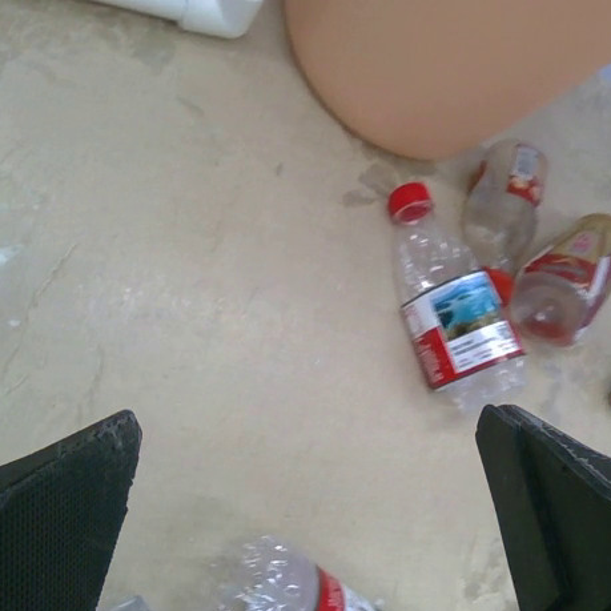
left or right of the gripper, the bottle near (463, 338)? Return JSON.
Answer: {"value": "right"}
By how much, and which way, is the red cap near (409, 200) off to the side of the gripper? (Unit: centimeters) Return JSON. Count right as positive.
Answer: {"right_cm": 5.3}
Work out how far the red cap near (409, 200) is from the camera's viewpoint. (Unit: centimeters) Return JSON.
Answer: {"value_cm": 42.2}
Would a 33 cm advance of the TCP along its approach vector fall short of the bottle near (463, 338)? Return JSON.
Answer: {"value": false}
